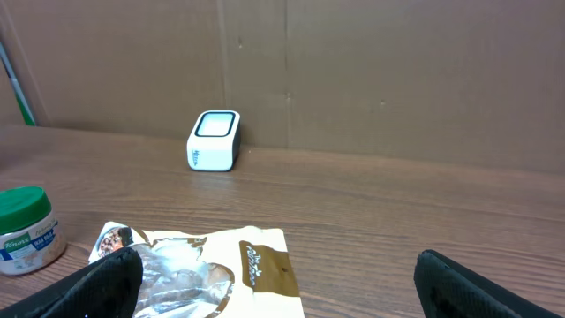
Which edge of the image, right or left, is the gripper closer to than the green-lidded jar is?
Right.

To tap the green-lidded jar on the edge farthest from the gripper, which edge should the gripper aim for, left or right as seen by the camera?
Left.

If this image is rotated 90 degrees counterclockwise, would the green round cap near <24, 201> end up below or above the gripper?
Below.

